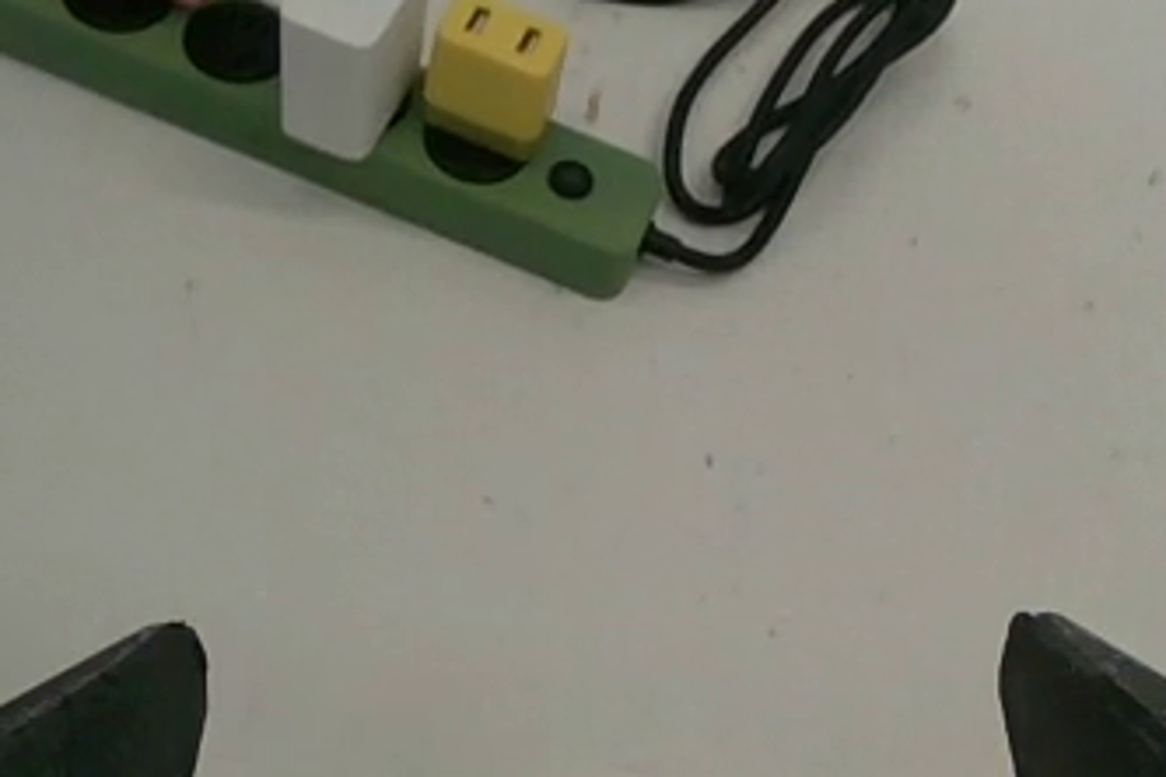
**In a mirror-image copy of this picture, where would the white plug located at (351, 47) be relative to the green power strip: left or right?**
Right

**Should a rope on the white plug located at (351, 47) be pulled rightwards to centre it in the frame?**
Yes

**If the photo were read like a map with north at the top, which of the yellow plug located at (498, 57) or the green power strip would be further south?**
The green power strip

